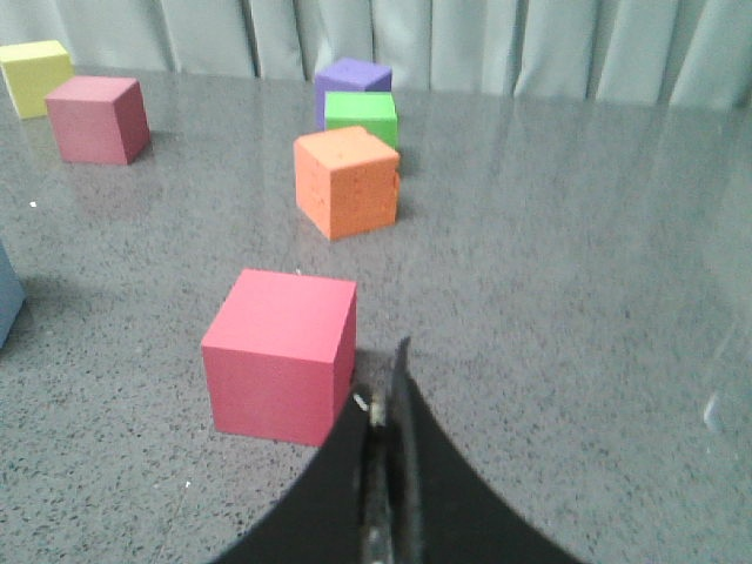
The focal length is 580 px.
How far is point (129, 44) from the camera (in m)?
0.747
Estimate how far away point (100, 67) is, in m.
0.764
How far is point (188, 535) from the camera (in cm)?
25.2
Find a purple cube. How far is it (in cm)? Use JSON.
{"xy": [350, 75], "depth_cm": 58.1}
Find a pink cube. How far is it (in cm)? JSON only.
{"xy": [277, 346], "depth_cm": 26.4}
